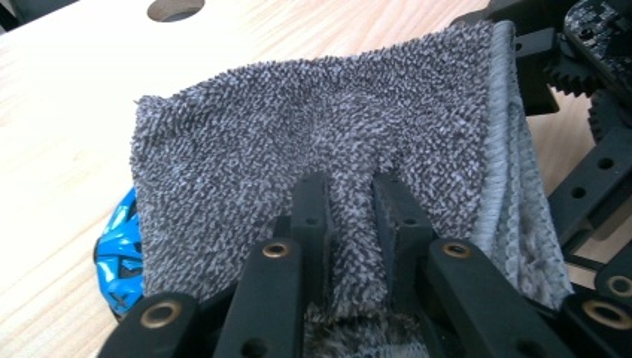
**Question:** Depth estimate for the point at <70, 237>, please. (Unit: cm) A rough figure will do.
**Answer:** Approximately 16 cm.

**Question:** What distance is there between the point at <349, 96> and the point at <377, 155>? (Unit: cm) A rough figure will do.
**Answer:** Approximately 4 cm.

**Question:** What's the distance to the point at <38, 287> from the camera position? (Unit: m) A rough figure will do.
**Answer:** Approximately 0.14 m.

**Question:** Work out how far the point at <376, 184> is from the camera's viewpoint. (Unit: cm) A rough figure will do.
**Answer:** Approximately 9 cm.

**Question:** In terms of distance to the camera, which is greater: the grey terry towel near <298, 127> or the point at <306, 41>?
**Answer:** The point at <306, 41>.

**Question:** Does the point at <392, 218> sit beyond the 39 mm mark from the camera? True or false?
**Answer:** True.

